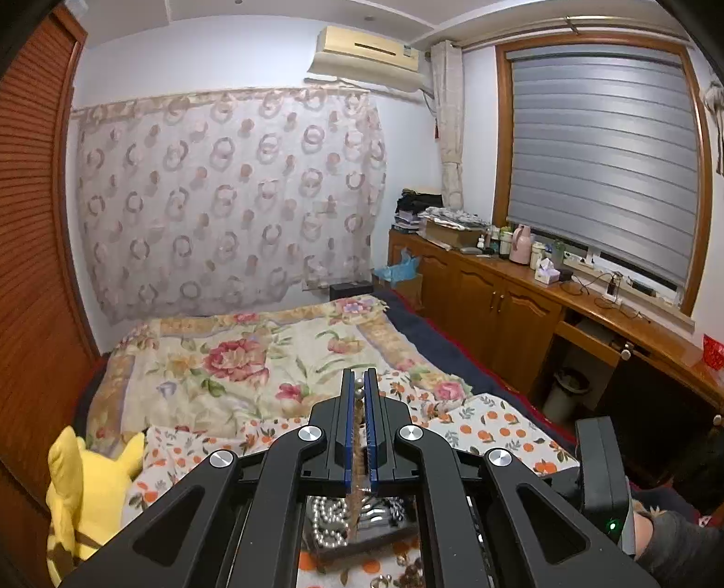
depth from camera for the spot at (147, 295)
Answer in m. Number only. 1.60
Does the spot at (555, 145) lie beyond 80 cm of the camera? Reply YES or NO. YES
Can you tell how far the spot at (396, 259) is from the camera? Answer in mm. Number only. 2333
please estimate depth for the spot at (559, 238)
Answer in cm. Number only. 150
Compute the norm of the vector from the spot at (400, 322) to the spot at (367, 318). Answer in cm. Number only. 16
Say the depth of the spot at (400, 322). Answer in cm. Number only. 134
